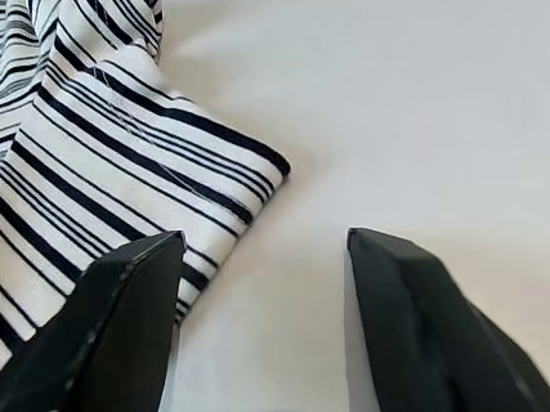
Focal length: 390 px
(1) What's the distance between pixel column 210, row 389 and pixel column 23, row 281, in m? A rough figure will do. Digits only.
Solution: 0.06
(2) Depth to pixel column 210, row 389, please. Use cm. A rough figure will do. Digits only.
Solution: 9
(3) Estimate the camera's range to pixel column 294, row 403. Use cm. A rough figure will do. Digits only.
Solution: 9
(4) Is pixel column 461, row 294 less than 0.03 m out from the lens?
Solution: No.
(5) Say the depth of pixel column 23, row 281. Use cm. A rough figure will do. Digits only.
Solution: 11
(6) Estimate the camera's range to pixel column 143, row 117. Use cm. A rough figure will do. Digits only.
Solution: 13
